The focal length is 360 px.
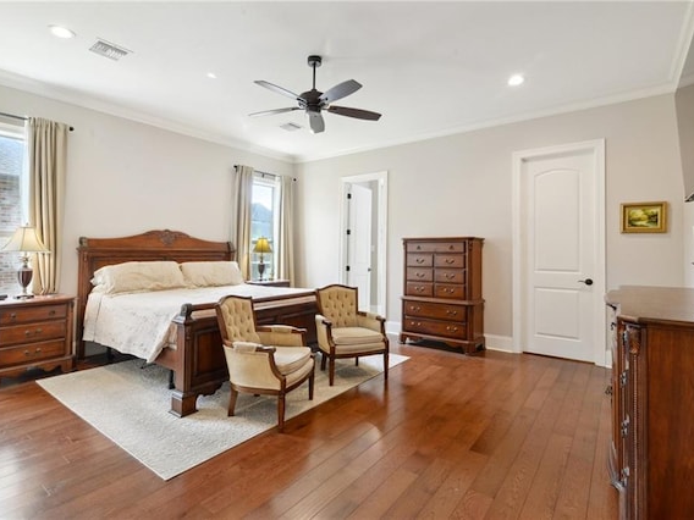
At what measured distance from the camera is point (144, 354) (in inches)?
124

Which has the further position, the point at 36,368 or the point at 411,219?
the point at 411,219

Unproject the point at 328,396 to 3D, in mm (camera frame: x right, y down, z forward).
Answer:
(-171, 1212, 3241)

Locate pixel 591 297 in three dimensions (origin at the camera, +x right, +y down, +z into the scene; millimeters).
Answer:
(2861, 437, 4340)

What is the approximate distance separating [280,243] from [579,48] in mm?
4884

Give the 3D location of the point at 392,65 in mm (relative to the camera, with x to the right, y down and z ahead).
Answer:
(429, -1840, 3459)

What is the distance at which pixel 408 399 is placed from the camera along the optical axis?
126 inches

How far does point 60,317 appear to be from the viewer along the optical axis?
3.64 metres

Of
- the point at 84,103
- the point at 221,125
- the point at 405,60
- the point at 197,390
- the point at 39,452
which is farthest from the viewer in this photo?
the point at 221,125

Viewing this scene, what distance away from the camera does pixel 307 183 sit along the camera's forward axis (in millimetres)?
6867

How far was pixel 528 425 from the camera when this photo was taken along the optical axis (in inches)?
109

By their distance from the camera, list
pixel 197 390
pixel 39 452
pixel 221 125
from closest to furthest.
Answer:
pixel 39 452 < pixel 197 390 < pixel 221 125

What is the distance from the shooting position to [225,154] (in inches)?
227

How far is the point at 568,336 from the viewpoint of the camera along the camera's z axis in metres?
4.50

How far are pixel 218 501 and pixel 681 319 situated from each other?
2.28 m

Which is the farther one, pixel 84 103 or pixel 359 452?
pixel 84 103

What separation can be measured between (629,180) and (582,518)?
145 inches

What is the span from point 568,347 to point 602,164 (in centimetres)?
218

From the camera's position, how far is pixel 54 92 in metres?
3.98

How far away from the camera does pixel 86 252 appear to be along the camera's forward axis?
4.20 metres

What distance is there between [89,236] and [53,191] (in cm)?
62

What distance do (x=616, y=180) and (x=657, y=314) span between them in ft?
10.6

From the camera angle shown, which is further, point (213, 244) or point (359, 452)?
point (213, 244)
